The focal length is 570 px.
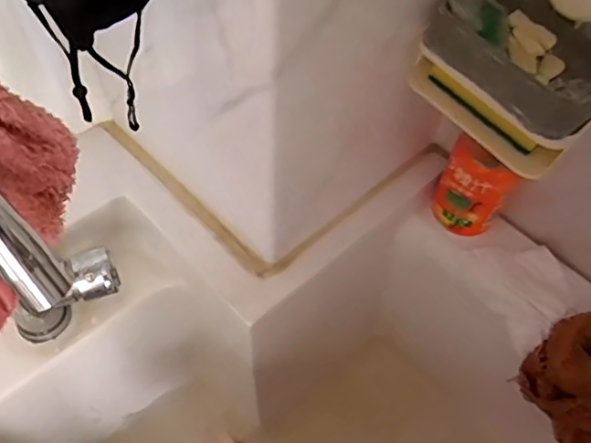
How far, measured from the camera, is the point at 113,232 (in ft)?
1.843

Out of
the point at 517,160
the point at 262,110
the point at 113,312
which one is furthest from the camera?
the point at 113,312

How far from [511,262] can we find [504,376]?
0.157 m

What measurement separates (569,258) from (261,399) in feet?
1.127

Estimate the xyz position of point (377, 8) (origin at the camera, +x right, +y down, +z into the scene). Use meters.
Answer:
(0.058, -0.152, 0.413)

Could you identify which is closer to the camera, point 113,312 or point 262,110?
point 262,110

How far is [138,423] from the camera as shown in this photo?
0.642 metres

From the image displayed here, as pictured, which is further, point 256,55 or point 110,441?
point 110,441

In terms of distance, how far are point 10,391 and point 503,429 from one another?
1.638 feet

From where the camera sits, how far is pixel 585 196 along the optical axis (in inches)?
19.60

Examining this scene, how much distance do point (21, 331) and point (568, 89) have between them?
48.2 centimetres

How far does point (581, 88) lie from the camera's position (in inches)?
15.70

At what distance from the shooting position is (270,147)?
395 mm

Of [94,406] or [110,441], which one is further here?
[110,441]

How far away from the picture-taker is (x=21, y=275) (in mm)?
252

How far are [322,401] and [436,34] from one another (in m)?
0.418

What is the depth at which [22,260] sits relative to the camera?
25.1 cm

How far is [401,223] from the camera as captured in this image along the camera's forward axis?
57.4 cm

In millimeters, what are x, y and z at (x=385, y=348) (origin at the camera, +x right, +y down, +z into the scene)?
(104, 149, 664)

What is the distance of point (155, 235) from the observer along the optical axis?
0.543m

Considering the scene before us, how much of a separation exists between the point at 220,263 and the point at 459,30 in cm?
27.3

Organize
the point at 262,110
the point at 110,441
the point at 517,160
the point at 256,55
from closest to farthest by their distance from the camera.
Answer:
1. the point at 256,55
2. the point at 262,110
3. the point at 517,160
4. the point at 110,441

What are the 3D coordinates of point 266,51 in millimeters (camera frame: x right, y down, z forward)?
(-17, -97, 329)
